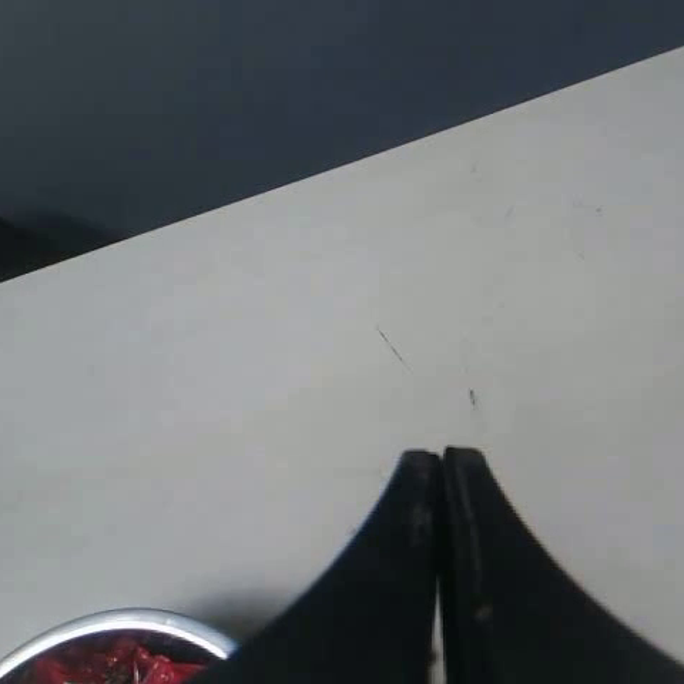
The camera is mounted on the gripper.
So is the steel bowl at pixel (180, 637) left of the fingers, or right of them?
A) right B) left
B

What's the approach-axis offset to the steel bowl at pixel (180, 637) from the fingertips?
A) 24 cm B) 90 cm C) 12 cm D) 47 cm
C

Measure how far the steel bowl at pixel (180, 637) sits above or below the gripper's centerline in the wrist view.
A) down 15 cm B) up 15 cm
A

